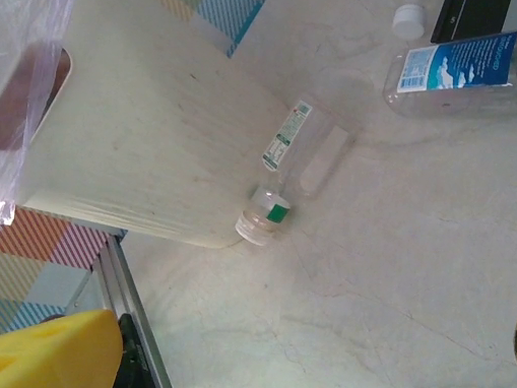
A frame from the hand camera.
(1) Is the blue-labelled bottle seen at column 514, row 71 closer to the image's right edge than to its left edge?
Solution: yes
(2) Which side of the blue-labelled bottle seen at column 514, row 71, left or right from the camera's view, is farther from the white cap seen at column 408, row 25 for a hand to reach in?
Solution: right
